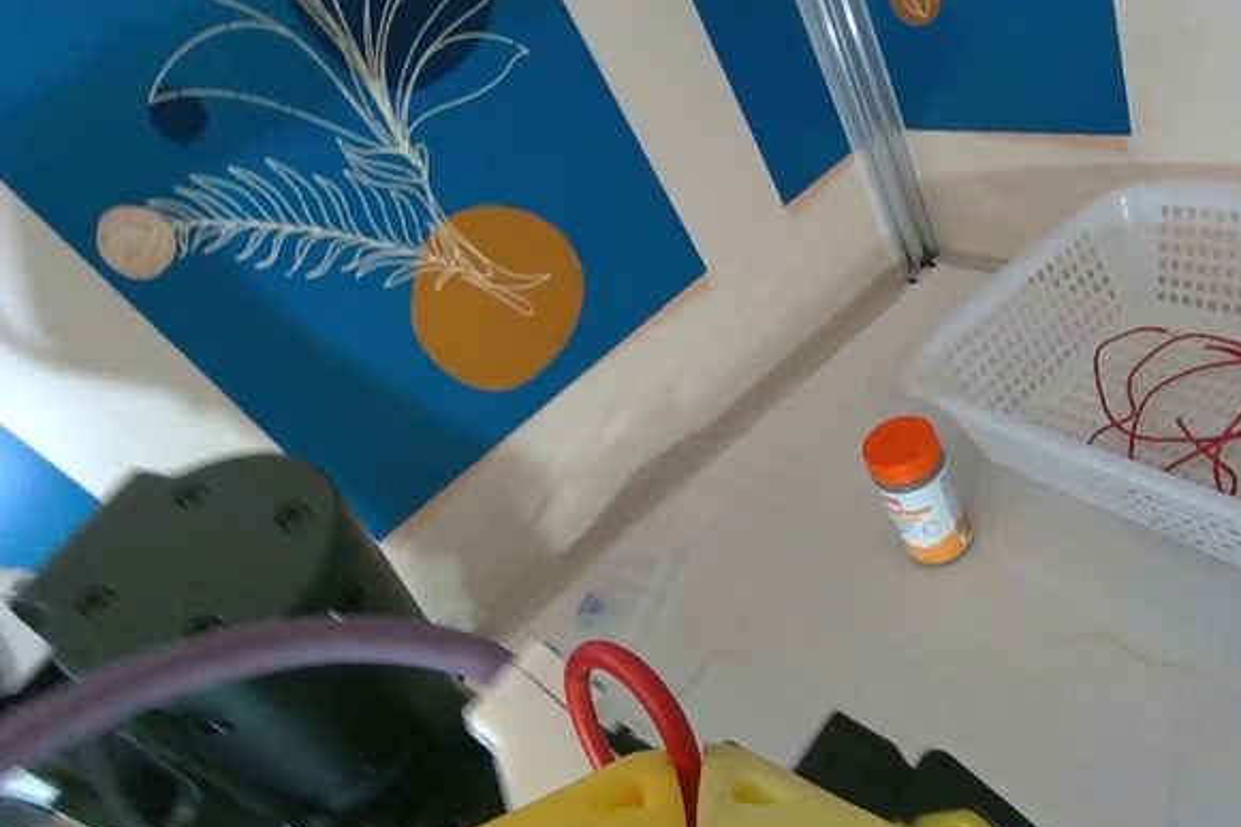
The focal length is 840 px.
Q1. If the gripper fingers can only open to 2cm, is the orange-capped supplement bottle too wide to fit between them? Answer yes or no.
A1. Yes

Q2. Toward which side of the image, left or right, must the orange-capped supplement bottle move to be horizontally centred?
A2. Left

